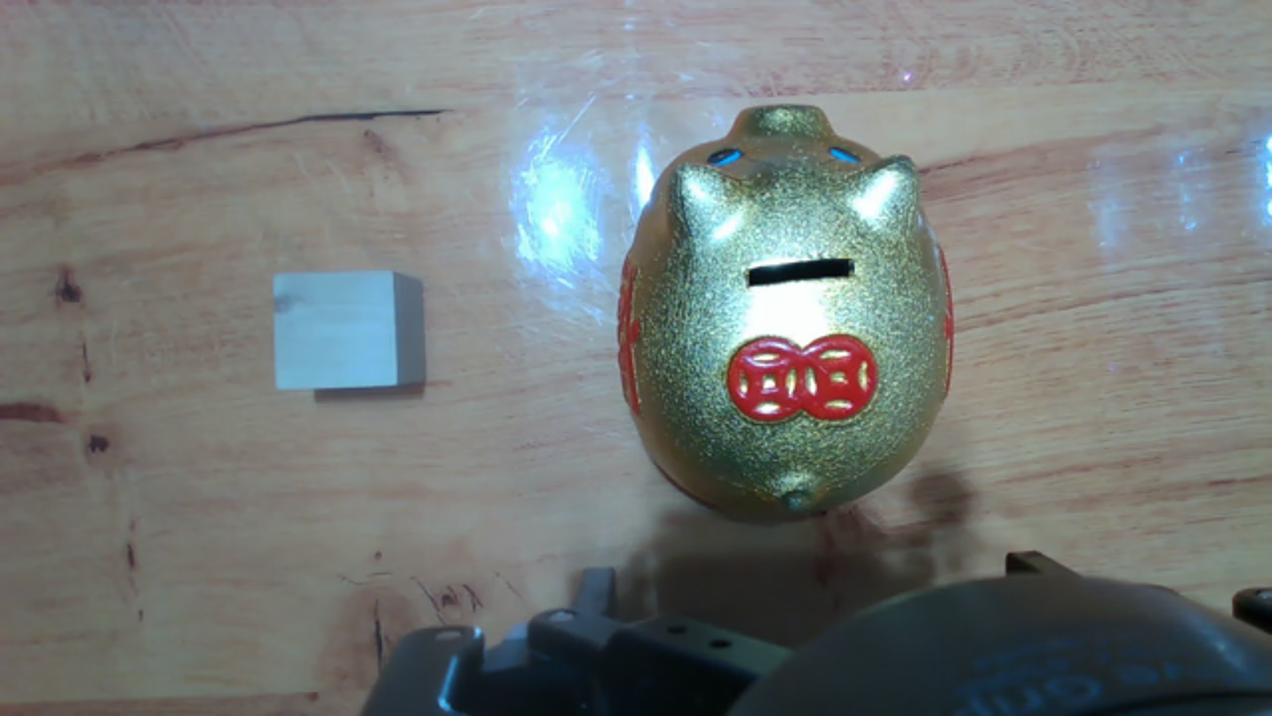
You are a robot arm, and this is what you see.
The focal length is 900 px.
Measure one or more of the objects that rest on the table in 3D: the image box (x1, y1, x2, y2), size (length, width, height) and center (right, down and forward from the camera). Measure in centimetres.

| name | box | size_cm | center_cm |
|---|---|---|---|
| gold piggy bank | [618, 105, 952, 521] | [14.1, 12.6, 12.4] | [5.1, -1.6, 36.4] |
| white cube | [274, 270, 425, 390] | [5.5, 4.8, 4.9] | [-12.4, -1.3, 40.5] |

